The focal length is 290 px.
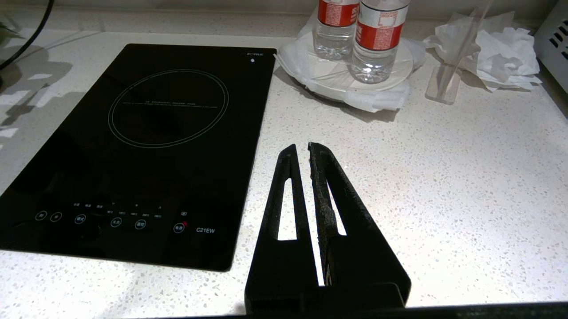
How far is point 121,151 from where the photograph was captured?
0.392 metres

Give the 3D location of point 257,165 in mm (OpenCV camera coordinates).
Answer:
(-36, 5, 379)

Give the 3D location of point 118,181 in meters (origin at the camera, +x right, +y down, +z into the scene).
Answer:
(-0.211, 0.025, 0.362)

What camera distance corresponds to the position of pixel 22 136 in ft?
1.382

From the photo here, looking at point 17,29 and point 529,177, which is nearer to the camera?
point 529,177

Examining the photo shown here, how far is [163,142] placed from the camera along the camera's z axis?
40.0 centimetres

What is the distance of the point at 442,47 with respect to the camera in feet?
1.680

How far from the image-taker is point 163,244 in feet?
1.018

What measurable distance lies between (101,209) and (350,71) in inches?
15.43

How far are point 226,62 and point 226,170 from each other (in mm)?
247

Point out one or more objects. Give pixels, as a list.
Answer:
- water bottles (360, 35)

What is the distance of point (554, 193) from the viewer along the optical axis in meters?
0.346

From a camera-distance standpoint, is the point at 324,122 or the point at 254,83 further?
the point at 254,83

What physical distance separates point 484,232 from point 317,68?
317mm

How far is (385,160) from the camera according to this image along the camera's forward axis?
0.381 meters

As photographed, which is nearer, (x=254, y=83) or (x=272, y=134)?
(x=272, y=134)

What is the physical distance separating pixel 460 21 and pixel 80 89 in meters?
0.671

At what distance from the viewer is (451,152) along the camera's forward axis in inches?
15.29
